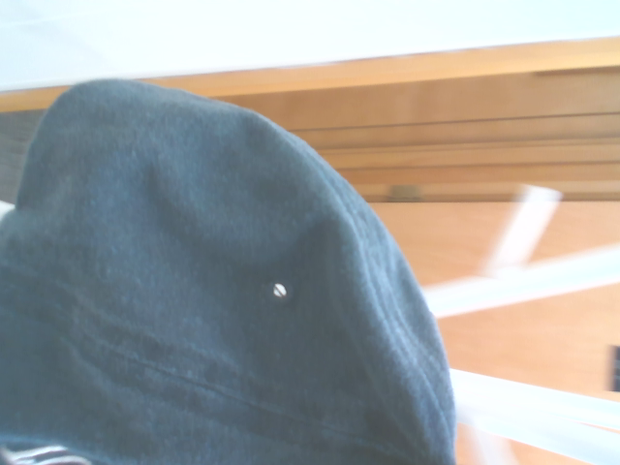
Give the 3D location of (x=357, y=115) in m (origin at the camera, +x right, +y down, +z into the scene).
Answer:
(0.129, -0.307, 1.620)

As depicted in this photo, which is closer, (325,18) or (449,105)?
(325,18)

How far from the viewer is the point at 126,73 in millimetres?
818

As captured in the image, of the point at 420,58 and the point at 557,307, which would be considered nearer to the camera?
the point at 420,58

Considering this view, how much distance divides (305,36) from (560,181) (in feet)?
3.061

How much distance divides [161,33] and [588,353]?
1280 millimetres

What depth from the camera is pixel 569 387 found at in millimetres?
1507

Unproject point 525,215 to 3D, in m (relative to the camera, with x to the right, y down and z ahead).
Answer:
(0.523, -0.028, 1.444)

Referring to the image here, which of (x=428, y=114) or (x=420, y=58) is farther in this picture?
(x=428, y=114)

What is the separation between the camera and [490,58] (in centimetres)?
63.9

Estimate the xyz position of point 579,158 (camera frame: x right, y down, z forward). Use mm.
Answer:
(625, -160, 1380)

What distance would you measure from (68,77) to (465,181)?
3.160 ft

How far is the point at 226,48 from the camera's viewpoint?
0.721 m

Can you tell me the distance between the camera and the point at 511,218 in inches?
57.37

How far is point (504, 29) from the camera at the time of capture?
624 mm

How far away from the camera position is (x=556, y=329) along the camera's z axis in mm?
1493

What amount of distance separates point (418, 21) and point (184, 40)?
0.927 feet

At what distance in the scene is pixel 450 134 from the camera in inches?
59.61

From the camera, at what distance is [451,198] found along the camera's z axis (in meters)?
1.485

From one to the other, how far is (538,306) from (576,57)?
99.9cm

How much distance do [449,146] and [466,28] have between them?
899 millimetres
